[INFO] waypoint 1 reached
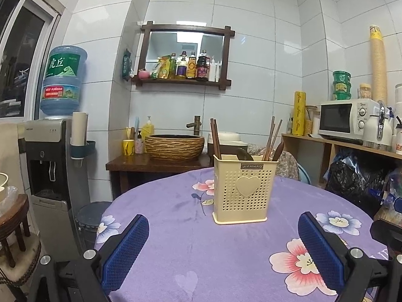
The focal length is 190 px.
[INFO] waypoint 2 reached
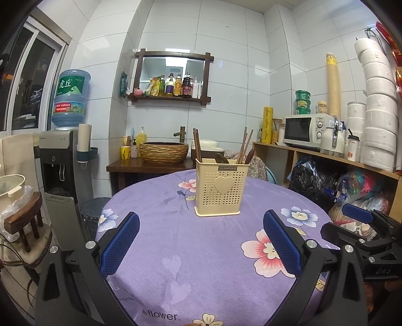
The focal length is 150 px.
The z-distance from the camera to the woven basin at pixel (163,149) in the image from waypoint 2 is 100cm.
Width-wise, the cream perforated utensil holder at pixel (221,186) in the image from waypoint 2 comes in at 14cm.
